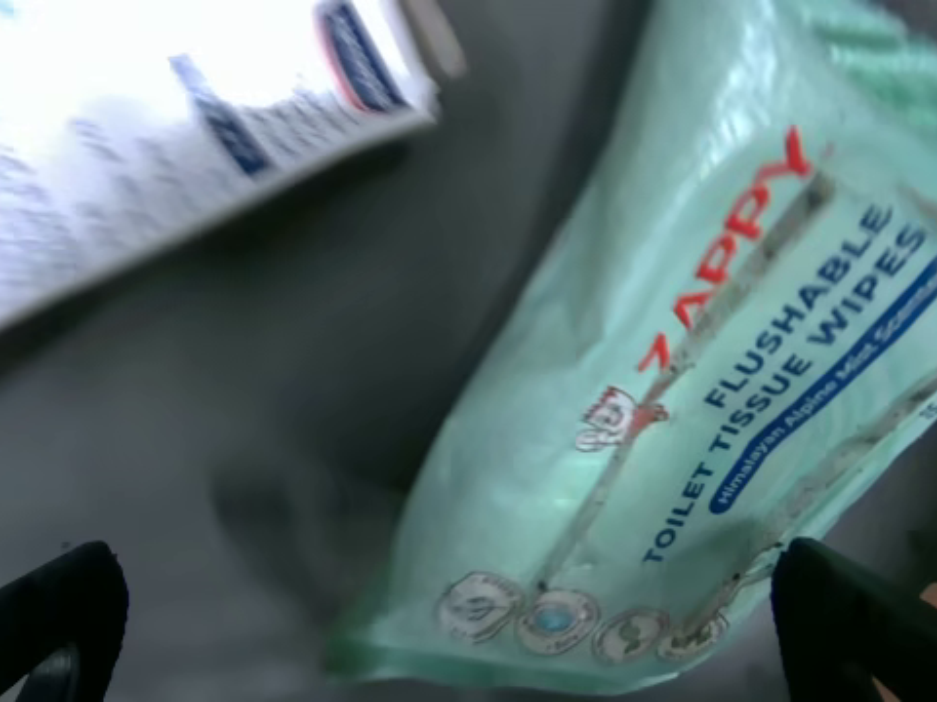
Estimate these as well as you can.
Estimate the distance between the fingertips and the light blue wipes packet located at (x=813, y=252).
1) 3.7 cm
2) 6.9 cm
Answer: 2
